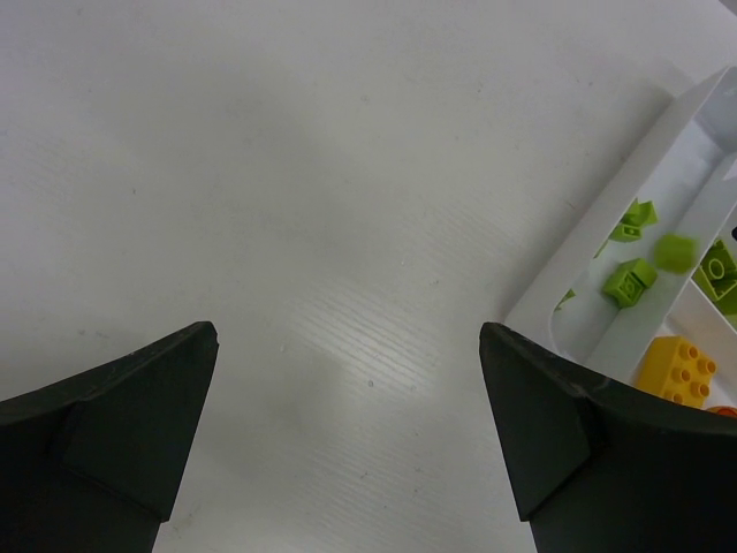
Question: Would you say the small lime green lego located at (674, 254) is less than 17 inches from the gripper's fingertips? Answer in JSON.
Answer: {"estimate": true}

